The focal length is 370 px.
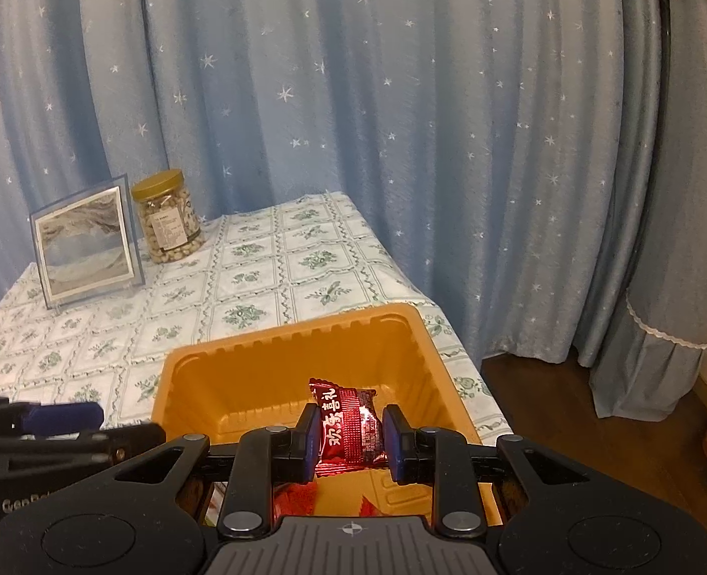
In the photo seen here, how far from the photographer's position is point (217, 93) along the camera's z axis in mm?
649

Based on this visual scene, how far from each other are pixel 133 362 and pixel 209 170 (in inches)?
18.59

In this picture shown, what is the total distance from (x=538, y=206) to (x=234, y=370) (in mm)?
989

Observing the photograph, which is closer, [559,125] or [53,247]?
[53,247]

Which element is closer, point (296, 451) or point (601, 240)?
point (296, 451)

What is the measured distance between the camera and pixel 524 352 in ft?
4.131

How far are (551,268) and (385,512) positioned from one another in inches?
41.89

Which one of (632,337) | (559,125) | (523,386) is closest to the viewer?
(559,125)

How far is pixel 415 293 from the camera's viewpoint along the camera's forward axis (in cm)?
43.1

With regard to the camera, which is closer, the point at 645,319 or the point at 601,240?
the point at 645,319

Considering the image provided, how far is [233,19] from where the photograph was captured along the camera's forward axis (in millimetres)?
568

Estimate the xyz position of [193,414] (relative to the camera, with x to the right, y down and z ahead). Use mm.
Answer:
(-129, 100, 270)

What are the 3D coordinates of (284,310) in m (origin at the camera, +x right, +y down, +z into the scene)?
(-0.078, 0.025, 0.421)

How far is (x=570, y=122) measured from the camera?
821 millimetres

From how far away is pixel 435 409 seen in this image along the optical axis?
23.0cm

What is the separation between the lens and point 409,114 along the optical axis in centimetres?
76.0

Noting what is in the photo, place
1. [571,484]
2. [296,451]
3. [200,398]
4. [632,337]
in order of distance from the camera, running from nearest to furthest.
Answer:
[571,484] < [296,451] < [200,398] < [632,337]

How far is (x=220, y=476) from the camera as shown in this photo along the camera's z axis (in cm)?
8.0

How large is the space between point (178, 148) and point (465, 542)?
2.501 ft

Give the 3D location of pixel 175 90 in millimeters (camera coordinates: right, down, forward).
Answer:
(-328, -378, 577)

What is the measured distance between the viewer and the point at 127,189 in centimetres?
47.4

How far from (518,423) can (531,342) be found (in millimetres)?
304

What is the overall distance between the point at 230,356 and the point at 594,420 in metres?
1.253
